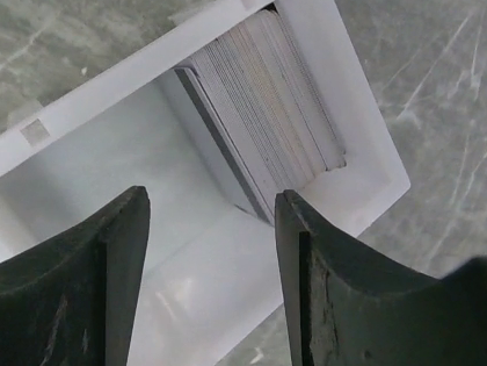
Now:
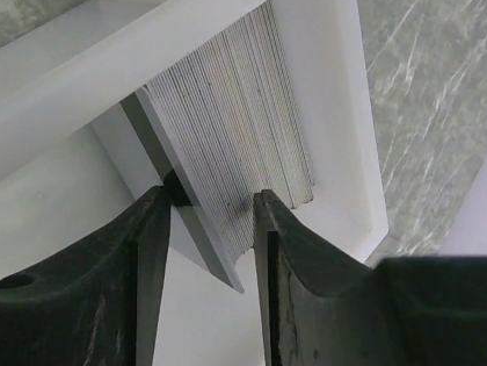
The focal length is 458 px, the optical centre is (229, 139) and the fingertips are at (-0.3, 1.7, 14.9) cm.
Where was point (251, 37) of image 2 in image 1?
[271, 39]
